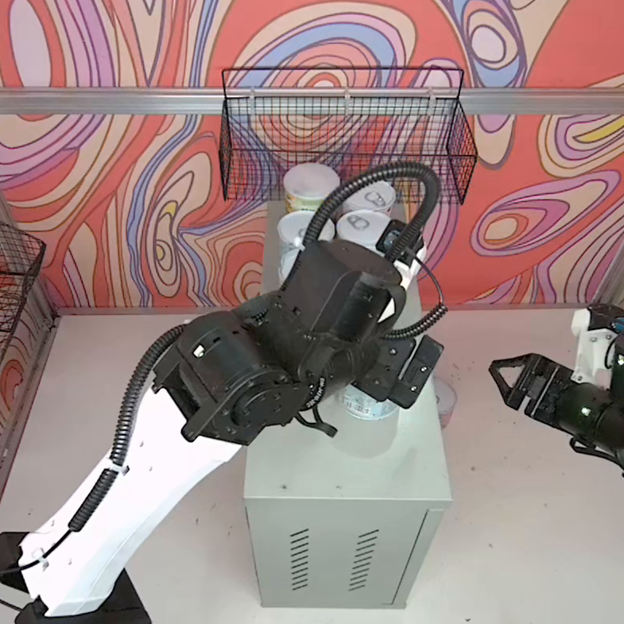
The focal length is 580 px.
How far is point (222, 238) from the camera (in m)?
1.146
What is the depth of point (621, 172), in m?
1.050
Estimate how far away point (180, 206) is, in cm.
109.1
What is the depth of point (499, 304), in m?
1.283
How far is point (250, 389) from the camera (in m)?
0.371
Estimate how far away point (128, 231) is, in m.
1.128
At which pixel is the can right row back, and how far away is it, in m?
(446, 395), 1.025 m
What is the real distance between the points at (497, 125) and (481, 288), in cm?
36.2
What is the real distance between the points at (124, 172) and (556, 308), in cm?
94.1
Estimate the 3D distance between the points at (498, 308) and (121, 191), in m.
0.819
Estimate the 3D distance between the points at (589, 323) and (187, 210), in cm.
73.7
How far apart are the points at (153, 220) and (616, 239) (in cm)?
91.4
